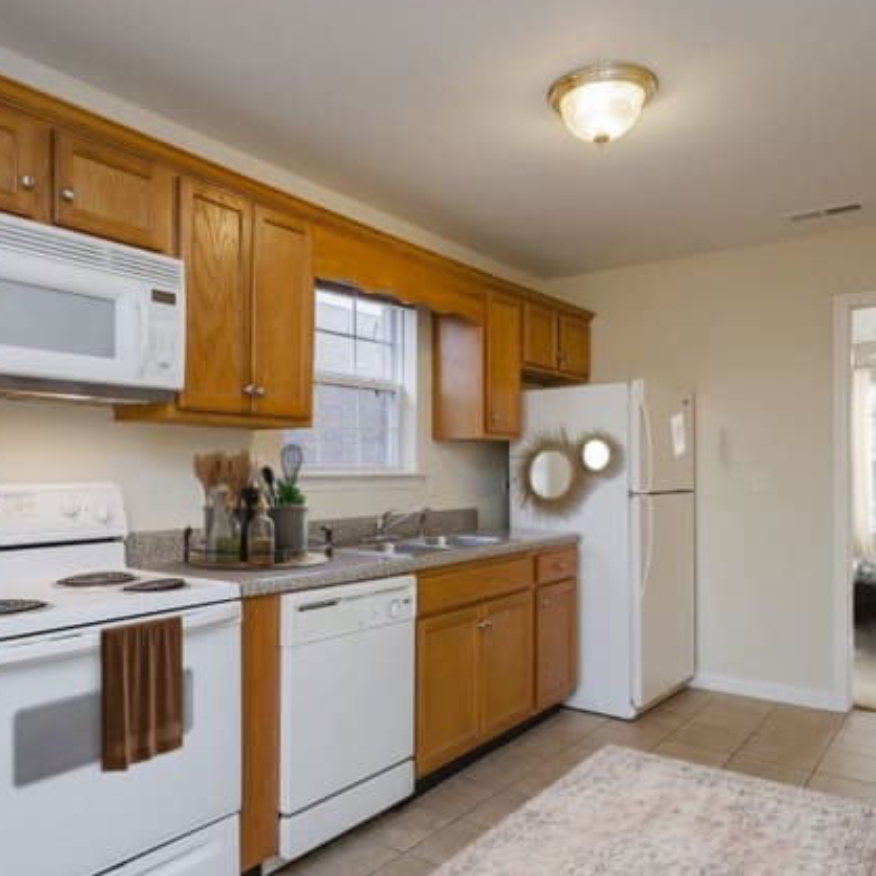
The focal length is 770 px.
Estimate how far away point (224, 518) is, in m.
2.619
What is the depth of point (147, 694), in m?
1.867
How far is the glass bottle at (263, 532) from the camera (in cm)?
259.0
